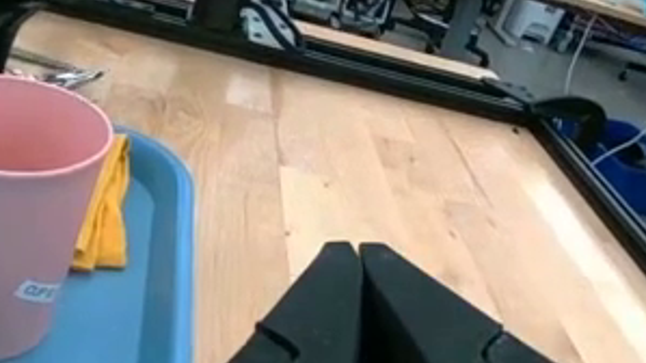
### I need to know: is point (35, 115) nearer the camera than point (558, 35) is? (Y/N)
Y

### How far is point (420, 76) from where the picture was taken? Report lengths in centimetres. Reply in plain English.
From the viewpoint of this photo, point (420, 76) is 78.6cm away.

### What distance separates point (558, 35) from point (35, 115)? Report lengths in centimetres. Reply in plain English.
The direct distance between point (558, 35) and point (35, 115) works out to 378.5cm.

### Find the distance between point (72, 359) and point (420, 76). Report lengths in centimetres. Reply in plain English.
Going straight from point (72, 359) to point (420, 76) covers 55.9cm.

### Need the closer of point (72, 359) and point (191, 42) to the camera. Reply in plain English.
For point (72, 359) versus point (191, 42), closer to the camera is point (72, 359).

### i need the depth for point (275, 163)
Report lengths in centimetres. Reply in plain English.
The distance between the lens and point (275, 163) is 53.3cm.

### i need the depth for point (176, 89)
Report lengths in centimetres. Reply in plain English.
The estimated depth of point (176, 89) from the camera is 58.5cm.

